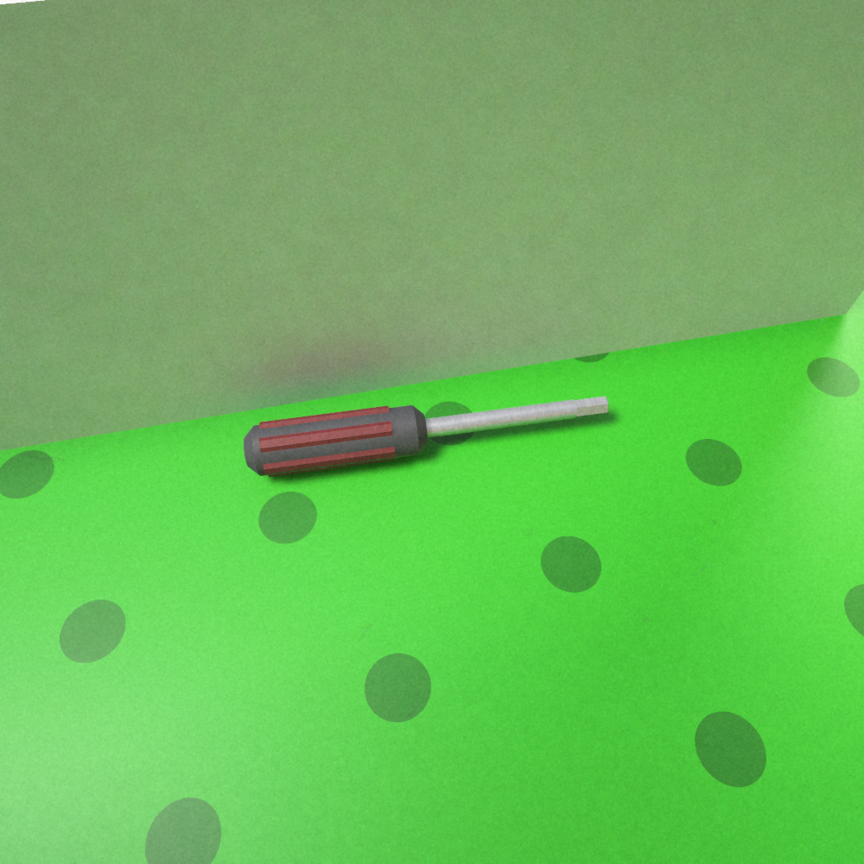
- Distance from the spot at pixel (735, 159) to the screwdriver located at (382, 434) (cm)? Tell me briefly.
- 11.5 centimeters or so.
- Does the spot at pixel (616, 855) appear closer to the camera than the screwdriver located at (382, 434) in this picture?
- Yep
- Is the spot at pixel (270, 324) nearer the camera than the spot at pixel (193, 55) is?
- Nope
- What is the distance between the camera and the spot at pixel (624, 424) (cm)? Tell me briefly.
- 21.3 centimeters from the camera.
